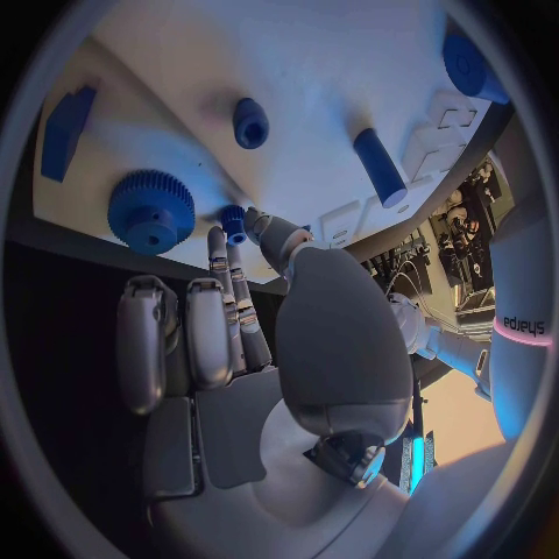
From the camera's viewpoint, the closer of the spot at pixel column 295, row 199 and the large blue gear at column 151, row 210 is the large blue gear at column 151, row 210.
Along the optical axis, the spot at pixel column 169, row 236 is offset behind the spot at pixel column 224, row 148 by 2.7 cm.
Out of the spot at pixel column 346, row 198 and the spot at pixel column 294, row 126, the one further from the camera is the spot at pixel column 346, row 198.
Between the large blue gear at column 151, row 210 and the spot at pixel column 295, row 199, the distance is 11.1 cm.
